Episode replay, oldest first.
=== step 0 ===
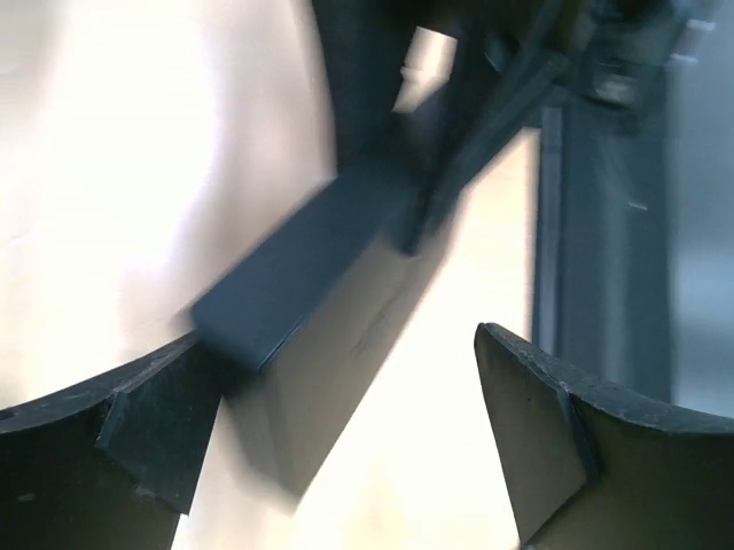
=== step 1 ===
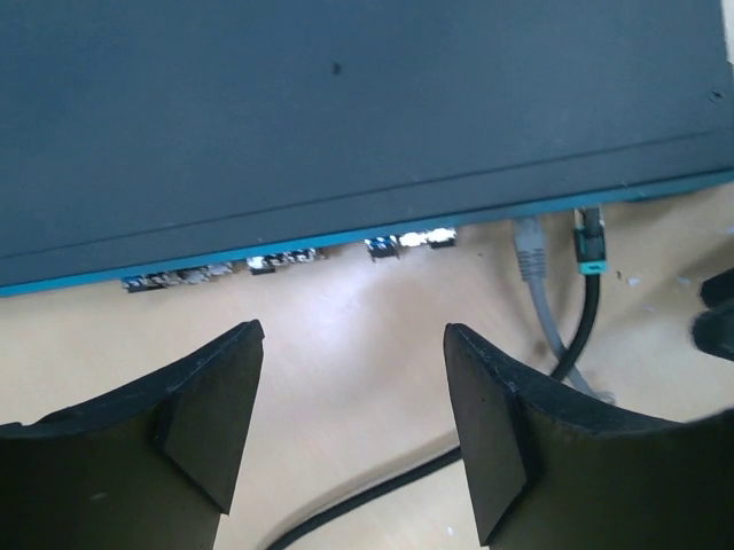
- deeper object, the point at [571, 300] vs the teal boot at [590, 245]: the point at [571, 300]
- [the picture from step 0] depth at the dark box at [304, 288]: 12.0 centimeters
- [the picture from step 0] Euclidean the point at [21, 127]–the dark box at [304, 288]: 20.7 centimeters
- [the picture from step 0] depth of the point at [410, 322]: 29.4 centimeters
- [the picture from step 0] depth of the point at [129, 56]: 24.6 centimeters
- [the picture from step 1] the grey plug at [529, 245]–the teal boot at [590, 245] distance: 2.6 centimeters
